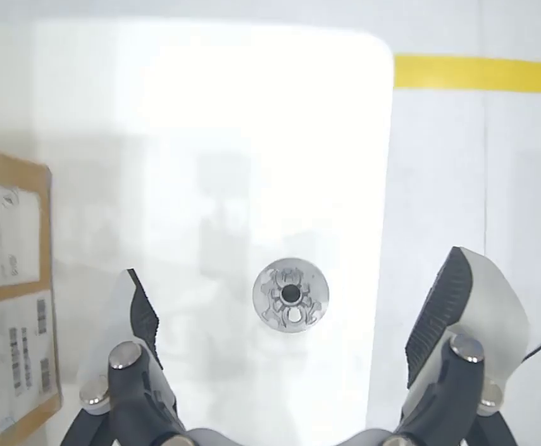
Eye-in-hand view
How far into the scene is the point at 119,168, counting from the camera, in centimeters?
About 29.5 centimeters.

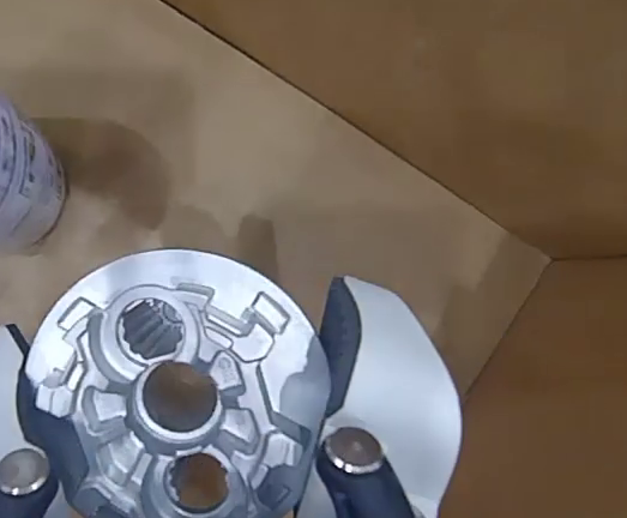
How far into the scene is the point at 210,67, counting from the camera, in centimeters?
About 20.9 centimeters.

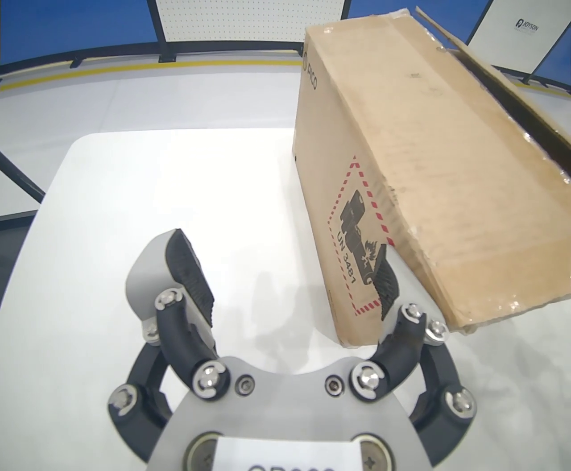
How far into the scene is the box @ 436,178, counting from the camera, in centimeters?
About 10.8 centimeters.

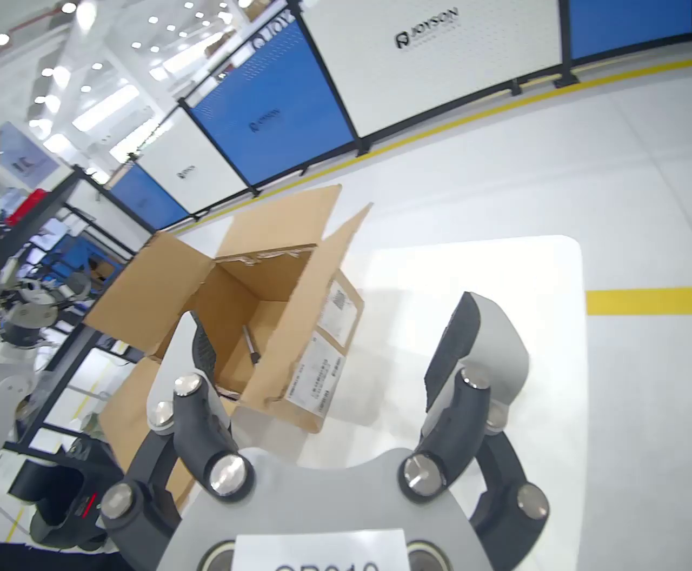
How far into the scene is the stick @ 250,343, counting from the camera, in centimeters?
About 55.6 centimeters.

